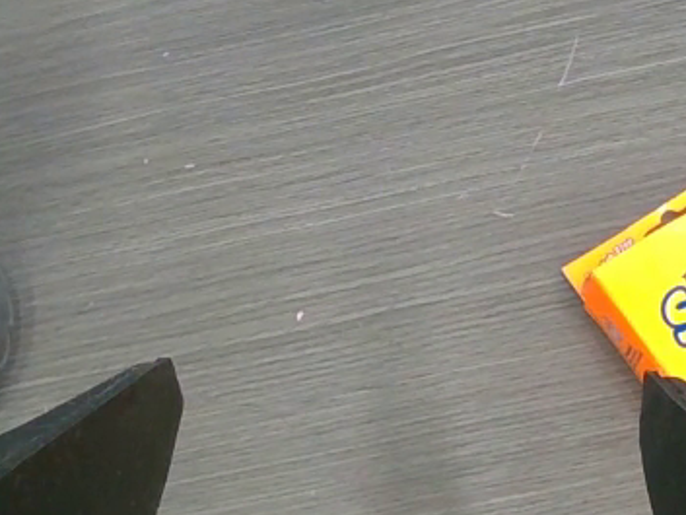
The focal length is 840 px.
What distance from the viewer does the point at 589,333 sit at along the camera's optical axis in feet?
1.079

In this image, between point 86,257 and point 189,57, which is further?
point 189,57

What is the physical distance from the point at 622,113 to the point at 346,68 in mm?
128

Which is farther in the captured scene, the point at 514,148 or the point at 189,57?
the point at 189,57

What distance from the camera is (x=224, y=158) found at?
0.391 m

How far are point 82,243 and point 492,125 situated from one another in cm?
19.1

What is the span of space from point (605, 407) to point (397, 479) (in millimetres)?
86

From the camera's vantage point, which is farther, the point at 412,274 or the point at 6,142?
the point at 6,142

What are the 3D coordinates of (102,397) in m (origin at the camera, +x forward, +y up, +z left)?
(0.129, -0.021, 0.036)

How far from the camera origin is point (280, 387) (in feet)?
1.132

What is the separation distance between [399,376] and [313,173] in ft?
0.332

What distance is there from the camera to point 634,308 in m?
0.287

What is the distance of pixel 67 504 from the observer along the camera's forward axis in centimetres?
10.9

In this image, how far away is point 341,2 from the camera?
0.412 metres

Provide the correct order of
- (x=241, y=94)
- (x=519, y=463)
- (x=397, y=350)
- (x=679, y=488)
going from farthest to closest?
1. (x=241, y=94)
2. (x=397, y=350)
3. (x=519, y=463)
4. (x=679, y=488)

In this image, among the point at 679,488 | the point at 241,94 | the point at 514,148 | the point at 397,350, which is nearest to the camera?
the point at 679,488

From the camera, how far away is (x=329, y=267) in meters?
0.361

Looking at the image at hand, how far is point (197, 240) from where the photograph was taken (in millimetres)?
378

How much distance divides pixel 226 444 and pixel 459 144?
16.2 cm

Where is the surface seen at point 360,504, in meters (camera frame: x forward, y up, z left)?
(0.321, -0.095, -0.007)

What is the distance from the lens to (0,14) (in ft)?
1.470

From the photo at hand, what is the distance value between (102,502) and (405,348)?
229mm

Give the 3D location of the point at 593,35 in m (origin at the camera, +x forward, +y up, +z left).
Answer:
(0.380, 0.101, -0.115)
